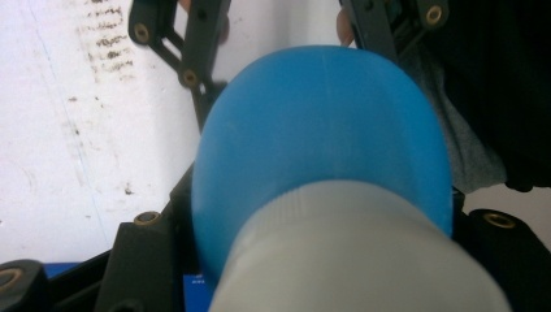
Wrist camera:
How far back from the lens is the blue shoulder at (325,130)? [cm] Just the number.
7.8

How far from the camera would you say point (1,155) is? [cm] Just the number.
28.5

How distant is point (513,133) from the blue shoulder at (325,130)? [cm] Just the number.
33.4

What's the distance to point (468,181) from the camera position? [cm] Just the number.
37.7

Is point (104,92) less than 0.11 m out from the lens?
Nope

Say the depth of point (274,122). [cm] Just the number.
8.1

